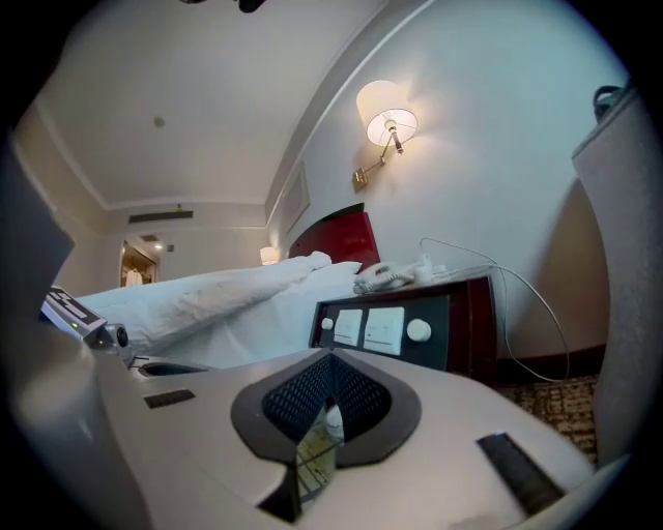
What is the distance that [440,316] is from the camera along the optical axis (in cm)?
21.1

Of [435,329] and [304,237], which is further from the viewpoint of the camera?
[304,237]

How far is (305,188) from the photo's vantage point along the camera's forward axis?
1.573 m

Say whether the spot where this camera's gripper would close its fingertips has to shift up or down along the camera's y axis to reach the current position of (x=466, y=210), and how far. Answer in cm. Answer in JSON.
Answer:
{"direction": "up", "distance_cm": 28.2}

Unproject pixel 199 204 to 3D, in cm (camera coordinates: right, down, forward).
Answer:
(-279.6, -136.5, 258.9)

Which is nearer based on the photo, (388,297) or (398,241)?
(388,297)

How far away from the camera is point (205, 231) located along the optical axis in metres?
2.581

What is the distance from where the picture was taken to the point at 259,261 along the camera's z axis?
300.5cm

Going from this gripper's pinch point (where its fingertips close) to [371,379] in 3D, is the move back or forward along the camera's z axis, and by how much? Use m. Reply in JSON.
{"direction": "back", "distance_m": 0.037}

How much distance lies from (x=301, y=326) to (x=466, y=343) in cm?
49.7

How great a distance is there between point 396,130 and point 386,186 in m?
0.294

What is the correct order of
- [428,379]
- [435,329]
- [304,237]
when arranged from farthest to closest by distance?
[304,237] > [435,329] > [428,379]

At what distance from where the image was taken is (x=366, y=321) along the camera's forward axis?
34.4cm

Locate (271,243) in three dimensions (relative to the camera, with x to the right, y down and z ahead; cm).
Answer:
(-114.1, -47.8, 286.9)

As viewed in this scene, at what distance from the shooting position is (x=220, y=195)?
8.898 feet

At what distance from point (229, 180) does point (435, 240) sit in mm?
3405

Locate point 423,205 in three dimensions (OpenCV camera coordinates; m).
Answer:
(0.425, -0.293, 0.632)

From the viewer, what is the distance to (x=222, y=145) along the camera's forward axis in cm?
170.0

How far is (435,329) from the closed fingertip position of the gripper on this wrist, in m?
0.204

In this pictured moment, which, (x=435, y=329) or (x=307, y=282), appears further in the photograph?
(x=307, y=282)

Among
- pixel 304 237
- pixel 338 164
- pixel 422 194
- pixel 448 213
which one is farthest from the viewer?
pixel 304 237

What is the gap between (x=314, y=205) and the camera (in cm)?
143.5

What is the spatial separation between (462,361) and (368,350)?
0.607 feet

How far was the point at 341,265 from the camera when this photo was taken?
2.954 feet

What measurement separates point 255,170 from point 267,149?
0.526 meters

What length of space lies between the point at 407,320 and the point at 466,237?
0.509 meters

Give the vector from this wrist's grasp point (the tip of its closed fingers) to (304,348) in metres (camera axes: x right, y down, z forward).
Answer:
(-0.092, 0.239, 0.423)
